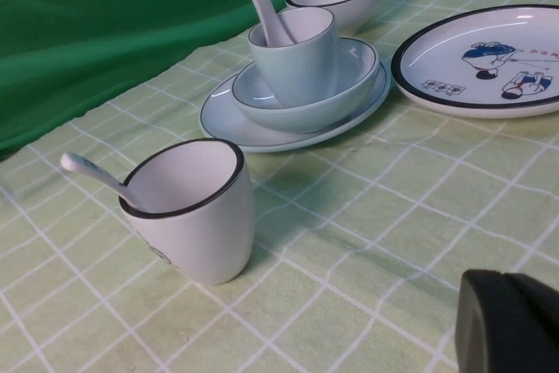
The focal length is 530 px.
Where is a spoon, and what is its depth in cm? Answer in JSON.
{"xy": [75, 162], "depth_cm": 27.8}
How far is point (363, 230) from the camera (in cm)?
35.4
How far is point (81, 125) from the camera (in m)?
0.578
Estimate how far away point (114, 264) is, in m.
0.383
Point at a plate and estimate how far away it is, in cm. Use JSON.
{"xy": [514, 61], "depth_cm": 47.4}
